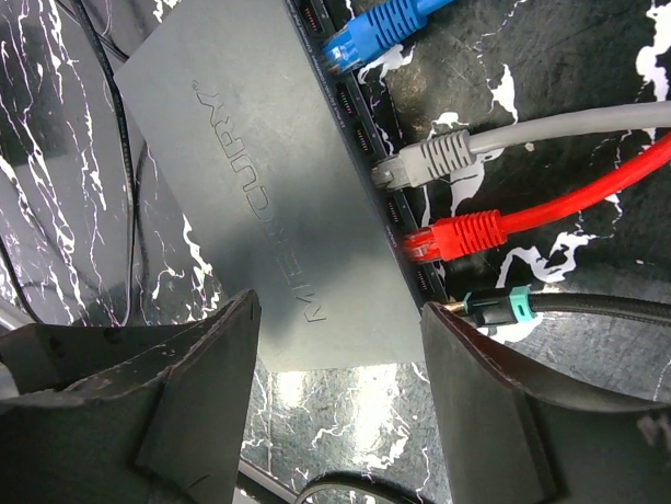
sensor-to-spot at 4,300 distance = 0.478 m
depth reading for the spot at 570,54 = 0.121 m
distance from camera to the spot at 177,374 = 0.082 m
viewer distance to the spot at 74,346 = 0.158 m
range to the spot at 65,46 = 0.243 m
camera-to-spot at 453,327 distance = 0.111 m
